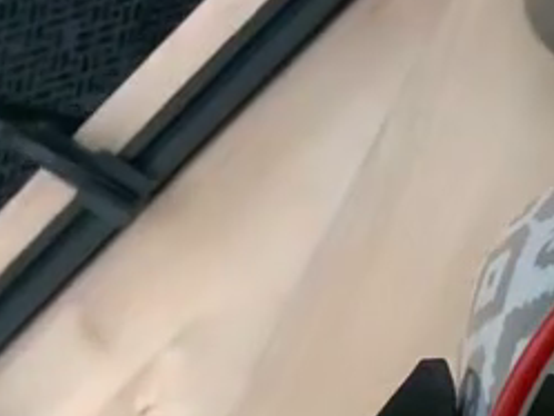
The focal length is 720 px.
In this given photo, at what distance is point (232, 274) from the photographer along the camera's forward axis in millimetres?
329

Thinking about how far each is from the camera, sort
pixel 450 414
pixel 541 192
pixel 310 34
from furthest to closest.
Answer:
pixel 310 34, pixel 541 192, pixel 450 414

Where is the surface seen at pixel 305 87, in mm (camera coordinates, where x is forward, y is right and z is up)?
(320, 14, 52)

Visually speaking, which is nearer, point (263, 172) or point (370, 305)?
point (370, 305)

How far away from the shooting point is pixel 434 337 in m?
0.26

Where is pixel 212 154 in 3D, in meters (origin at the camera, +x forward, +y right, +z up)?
(0.331, -0.027, 0.023)

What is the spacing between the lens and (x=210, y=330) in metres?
0.33

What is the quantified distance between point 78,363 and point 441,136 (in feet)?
0.66

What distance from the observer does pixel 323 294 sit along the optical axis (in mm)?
273

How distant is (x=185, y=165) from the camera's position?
33.4cm

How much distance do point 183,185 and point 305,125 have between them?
6.1cm

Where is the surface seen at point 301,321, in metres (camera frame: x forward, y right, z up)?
(0.276, 0.010, -0.043)

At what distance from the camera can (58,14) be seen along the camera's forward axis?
2.147ft

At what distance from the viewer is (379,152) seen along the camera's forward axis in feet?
0.88

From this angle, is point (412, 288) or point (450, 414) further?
point (412, 288)

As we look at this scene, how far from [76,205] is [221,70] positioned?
8.4cm

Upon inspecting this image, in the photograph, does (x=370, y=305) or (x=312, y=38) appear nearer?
(x=370, y=305)

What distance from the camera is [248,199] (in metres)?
0.33

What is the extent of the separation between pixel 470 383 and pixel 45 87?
62.1 cm

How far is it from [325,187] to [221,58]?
0.07m

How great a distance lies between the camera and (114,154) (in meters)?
0.32

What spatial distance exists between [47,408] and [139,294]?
7.1cm

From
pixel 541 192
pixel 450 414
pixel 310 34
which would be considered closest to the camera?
pixel 450 414
